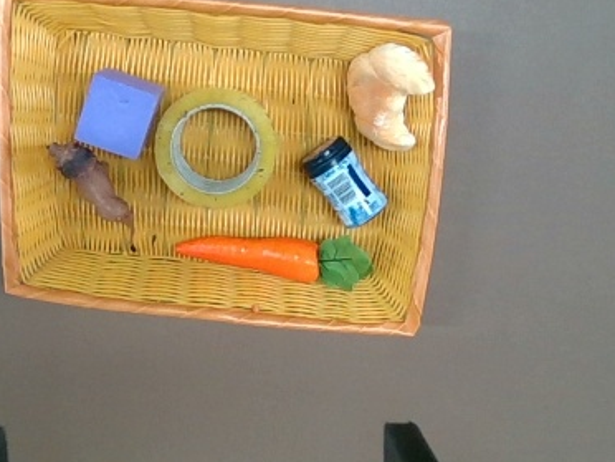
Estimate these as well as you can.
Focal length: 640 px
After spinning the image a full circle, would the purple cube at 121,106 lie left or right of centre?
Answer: left
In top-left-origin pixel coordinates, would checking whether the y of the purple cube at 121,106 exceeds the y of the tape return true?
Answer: no
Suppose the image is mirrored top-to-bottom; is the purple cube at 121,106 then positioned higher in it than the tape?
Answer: no
